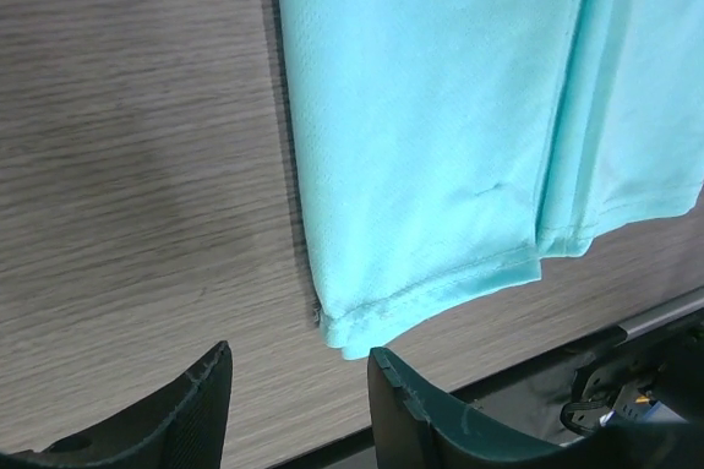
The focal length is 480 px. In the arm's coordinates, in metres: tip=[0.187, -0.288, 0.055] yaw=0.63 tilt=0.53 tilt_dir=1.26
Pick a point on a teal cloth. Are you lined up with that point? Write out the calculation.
Teal cloth: pixel (476, 135)
Going straight down, the gripper lands at: (254, 285)
Error right in the picture ~ 0.091 m
Error up in the picture ~ 0.049 m
Picture right, in the arm's axes = (cos(yaw), sin(yaw)) = (cos(0.63), sin(0.63)) = (0.808, 0.589)
Picture up, in the arm's axes = (-sin(yaw), cos(yaw)) = (-0.589, 0.808)
Move = error right * picture right + error up * picture up = 0.091 * (0.808, 0.589) + 0.049 * (-0.589, 0.808) = (0.045, 0.093) m
Target = tip + move = (0.187, -0.288) + (0.045, 0.093) = (0.232, -0.195) m
Length of the move = sqrt(0.045**2 + 0.093**2) = 0.103 m
Lined up (within 0.02 m)? 0.103 >= 0.02, so no
